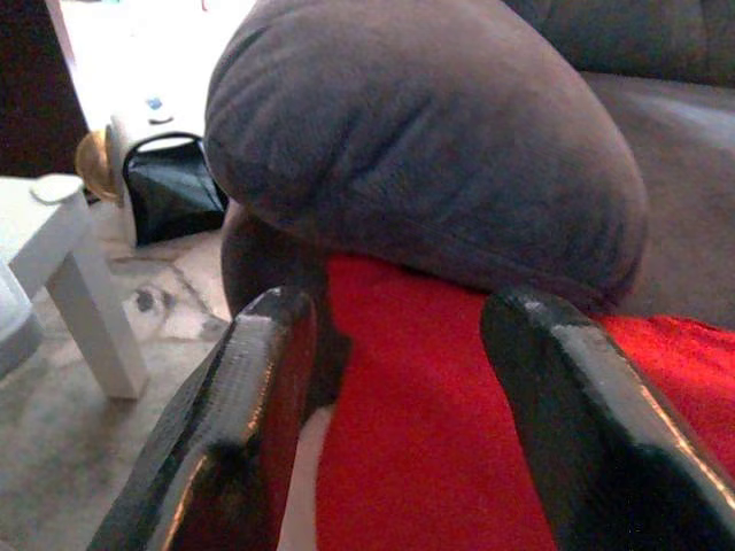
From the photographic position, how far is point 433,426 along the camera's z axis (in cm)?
21.3

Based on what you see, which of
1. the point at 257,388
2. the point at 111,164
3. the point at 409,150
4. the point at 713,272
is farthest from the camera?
the point at 111,164

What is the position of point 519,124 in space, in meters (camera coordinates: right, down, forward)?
(0.065, -0.065, 0.202)

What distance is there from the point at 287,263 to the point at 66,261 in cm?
37.2

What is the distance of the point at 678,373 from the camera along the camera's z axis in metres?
0.221

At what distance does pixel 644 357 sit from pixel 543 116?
0.127 metres

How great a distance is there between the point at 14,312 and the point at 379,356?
26.2 cm

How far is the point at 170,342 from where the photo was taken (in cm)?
76.6

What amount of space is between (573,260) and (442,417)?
100 millimetres

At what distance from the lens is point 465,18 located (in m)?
0.227

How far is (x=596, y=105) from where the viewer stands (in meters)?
0.245

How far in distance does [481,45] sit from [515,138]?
0.162ft

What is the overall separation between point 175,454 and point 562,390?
56 millimetres

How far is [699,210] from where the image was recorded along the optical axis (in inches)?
14.76

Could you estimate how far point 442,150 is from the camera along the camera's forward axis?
0.194 m

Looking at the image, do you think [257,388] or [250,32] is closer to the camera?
[257,388]

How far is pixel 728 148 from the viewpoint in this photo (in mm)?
448

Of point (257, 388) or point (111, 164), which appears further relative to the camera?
point (111, 164)

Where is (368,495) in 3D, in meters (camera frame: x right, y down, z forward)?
(-0.002, 0.112, 0.229)

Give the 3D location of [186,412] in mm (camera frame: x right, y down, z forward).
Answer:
(-25, 19, 61)

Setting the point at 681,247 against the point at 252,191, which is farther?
the point at 681,247

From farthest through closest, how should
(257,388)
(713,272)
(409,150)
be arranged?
(713,272)
(409,150)
(257,388)

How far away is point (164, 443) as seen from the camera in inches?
2.31
